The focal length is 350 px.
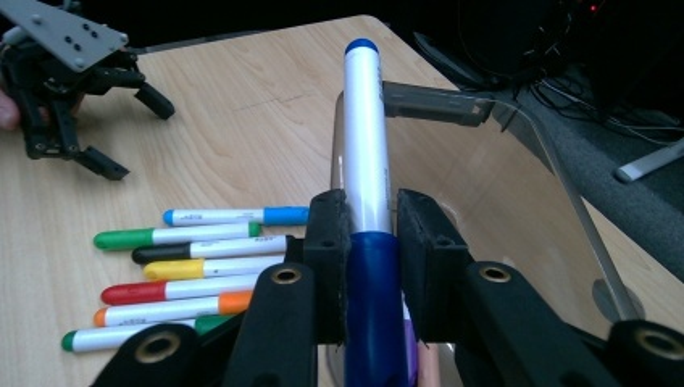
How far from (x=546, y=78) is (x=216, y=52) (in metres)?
1.75

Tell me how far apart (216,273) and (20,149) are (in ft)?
0.83

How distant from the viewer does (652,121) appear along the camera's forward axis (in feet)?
5.38

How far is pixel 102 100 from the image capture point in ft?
1.33

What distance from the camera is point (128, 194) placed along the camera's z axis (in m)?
0.34

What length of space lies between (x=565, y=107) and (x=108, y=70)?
6.067ft

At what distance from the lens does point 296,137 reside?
1.344 ft

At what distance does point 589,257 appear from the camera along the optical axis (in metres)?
0.21

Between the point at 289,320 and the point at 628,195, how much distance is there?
5.590 ft

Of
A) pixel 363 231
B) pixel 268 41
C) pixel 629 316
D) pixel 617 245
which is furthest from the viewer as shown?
pixel 268 41

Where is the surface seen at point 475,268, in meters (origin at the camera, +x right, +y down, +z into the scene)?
(0.027, 0.015, 0.070)

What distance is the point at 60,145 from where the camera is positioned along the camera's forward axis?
0.30m

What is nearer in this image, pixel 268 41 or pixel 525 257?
pixel 525 257

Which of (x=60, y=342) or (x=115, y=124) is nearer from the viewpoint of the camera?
(x=60, y=342)

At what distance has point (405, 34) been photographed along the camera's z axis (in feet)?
5.22

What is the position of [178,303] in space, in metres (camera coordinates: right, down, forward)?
(-0.125, 0.085, 0.268)

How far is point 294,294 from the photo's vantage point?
0.204ft

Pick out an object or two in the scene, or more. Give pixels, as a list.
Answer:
- marker (365,152)
